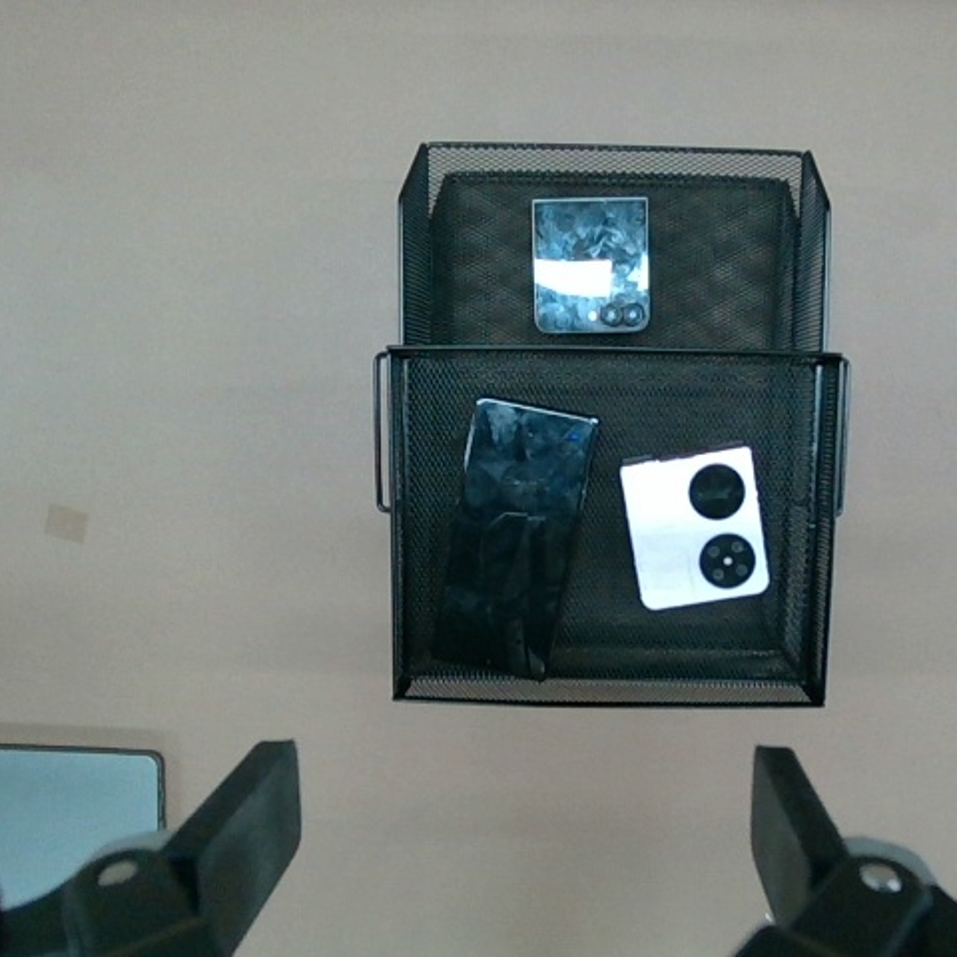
How long is the phone seen at (527, 459), measured along its longest visible side?
153 millimeters
What does the phone seen at (527, 459) measure across?
67 millimeters
